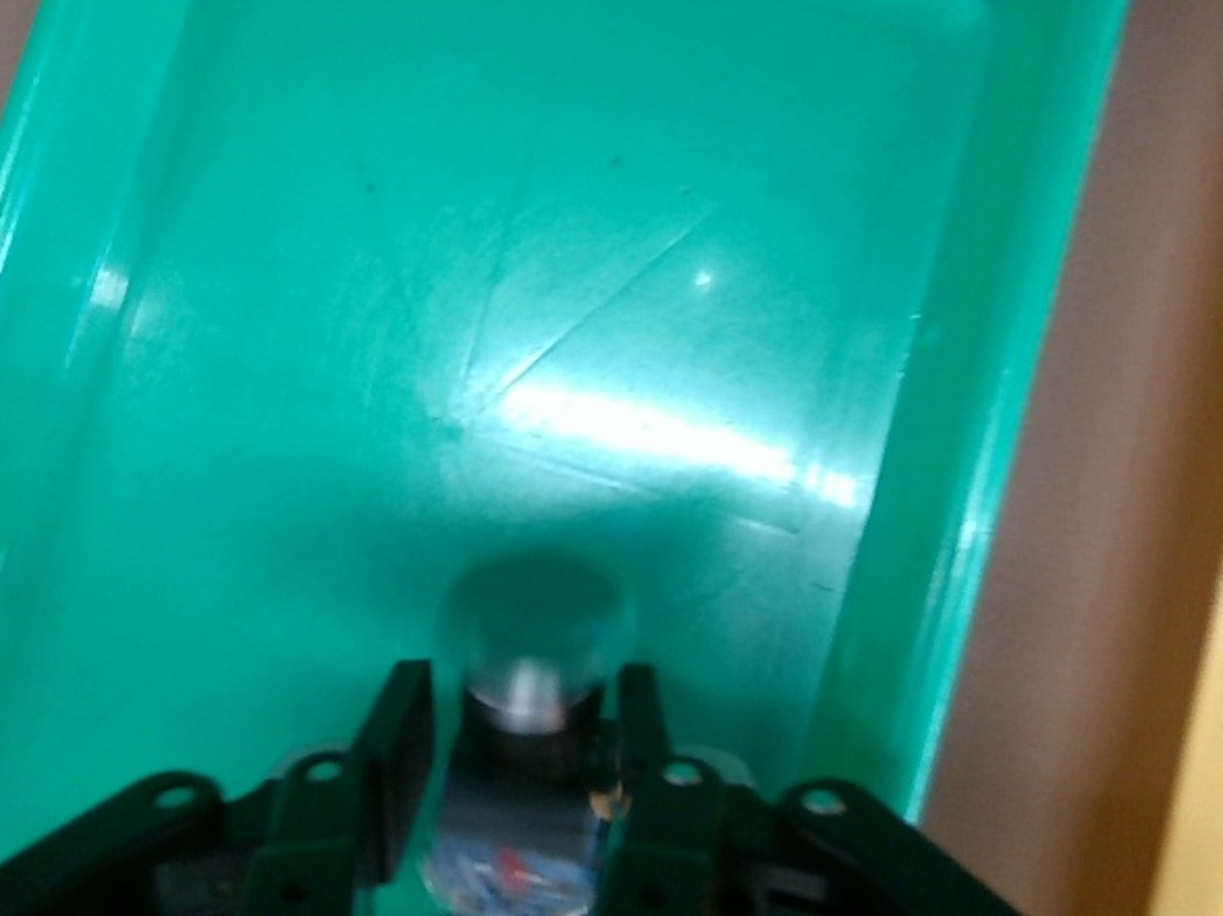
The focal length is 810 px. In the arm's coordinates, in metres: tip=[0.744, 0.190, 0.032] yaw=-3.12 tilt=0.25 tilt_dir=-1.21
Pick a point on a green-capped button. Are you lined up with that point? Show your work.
Green-capped button: pixel (530, 636)
Going straight down, the gripper lands at: (527, 713)
Gap right in the picture ~ 0.002 m
Gap up in the picture ~ 0.017 m
Picture right, in the arm's axes = (cos(yaw), sin(yaw)) = (cos(-3.12), sin(-3.12)) = (-1.000, -0.022)
Picture up, in the arm's axes = (-sin(yaw), cos(yaw)) = (0.022, -1.000)
Move = gap right * picture right + gap up * picture up = 0.002 * (-1.000, -0.022) + 0.017 * (0.022, -1.000) = (-0.002, -0.017) m
Goal = tip + move = (0.744, 0.190) + (-0.002, -0.017) = (0.742, 0.173) m
Length of the move = sqrt((-0.002)**2 + (-0.017)**2) = 0.017 m
Lined up (within 0.02 m)? 0.017 < 0.02, so yes
